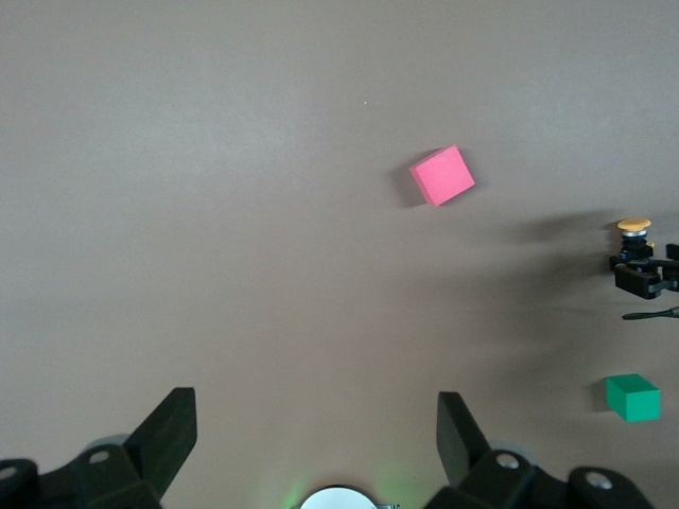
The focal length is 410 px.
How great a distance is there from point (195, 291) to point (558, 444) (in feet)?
2.143

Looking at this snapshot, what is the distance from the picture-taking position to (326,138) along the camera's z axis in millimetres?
593

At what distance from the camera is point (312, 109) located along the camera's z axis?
58.5cm

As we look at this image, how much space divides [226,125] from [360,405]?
487mm

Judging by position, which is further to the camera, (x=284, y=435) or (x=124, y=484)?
(x=284, y=435)

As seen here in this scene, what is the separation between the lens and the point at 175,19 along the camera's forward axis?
0.565 metres

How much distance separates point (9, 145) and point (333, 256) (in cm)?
51.1

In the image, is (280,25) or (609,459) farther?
(609,459)

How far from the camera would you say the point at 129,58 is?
577 millimetres

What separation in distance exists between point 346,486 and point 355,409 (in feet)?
0.494

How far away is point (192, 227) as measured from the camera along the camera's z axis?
2.055ft

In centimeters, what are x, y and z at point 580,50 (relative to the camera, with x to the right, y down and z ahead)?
(32.7, -28.6, 55.9)

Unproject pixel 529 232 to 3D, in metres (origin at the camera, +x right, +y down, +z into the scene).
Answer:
(0.280, -0.039, 0.614)

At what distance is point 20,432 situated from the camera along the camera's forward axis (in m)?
0.711

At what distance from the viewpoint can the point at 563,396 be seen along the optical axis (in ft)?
2.194

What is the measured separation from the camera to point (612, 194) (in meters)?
0.599

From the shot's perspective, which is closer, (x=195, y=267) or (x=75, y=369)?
(x=195, y=267)
